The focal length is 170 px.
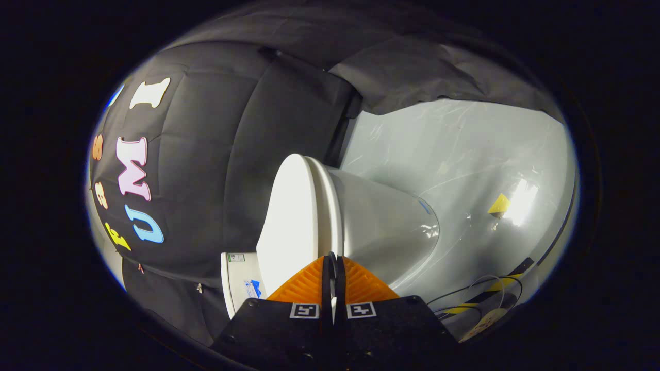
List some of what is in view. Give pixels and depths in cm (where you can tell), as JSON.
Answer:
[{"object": "cistern", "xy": [238, 283]}, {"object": "lid", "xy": [289, 216]}, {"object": "black booth wall", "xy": [206, 170], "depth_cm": 58.3}, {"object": "toilet", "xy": [381, 221]}, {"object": "pale floor", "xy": [464, 170], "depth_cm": 33.3}]

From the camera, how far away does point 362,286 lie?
0.094 meters

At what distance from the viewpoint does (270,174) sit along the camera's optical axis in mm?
752

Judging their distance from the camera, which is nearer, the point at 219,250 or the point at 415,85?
the point at 415,85

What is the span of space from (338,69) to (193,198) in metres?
0.986

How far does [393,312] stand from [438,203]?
42.0 cm

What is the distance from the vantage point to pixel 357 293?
8.6 centimetres

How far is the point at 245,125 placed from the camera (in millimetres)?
572

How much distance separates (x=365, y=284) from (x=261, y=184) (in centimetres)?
76.8

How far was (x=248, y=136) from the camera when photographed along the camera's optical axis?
603 millimetres

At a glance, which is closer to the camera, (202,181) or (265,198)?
(202,181)

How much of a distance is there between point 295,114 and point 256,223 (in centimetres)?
69.0

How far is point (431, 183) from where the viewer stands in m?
0.427

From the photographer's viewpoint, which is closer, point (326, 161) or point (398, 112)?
point (398, 112)

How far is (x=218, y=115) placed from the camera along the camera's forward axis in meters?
0.489

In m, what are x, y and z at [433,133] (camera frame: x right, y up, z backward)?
(0.303, 0.206, -0.426)

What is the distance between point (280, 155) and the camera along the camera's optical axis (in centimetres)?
72.7

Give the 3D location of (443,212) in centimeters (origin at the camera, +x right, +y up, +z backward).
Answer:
(28.2, -6.1, -37.5)
